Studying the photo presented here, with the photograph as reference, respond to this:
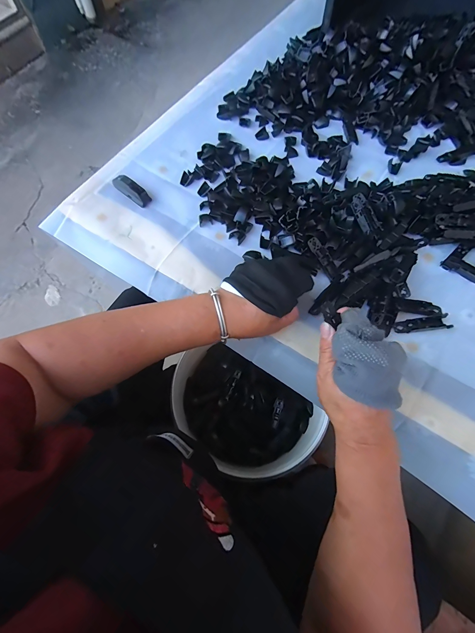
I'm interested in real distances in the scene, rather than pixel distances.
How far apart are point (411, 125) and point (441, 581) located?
0.880m

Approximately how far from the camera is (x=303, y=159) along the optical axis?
0.482 metres

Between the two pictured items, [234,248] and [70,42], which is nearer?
[234,248]

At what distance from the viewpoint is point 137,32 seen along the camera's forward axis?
140.2 centimetres

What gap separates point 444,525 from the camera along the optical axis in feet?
2.262

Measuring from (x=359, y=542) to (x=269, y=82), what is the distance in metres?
0.685

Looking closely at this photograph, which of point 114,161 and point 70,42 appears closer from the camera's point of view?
point 114,161

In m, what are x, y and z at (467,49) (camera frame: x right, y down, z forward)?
(0.388, -0.452, 0.491)

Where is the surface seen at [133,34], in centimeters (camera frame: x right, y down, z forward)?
(-49.9, -135.0, 138.9)

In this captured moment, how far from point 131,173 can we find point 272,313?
0.362m

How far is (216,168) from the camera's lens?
48.1 cm

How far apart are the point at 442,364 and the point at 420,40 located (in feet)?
1.731

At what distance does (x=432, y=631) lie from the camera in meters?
0.359

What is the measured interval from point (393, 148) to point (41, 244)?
1.059m

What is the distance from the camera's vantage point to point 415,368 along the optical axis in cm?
33.5

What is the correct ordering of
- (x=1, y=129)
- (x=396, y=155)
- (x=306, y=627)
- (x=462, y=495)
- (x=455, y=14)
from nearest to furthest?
1. (x=306, y=627)
2. (x=462, y=495)
3. (x=396, y=155)
4. (x=455, y=14)
5. (x=1, y=129)

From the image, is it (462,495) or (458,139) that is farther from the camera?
(458,139)

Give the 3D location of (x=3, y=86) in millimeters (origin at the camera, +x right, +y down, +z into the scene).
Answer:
(-970, -951, 1201)

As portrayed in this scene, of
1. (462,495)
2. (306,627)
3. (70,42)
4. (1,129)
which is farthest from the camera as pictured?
(70,42)

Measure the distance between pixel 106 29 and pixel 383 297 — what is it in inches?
73.89

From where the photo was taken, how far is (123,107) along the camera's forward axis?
49.21 inches

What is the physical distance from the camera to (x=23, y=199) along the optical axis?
105.6 cm

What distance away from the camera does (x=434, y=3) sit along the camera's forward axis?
1.951 feet
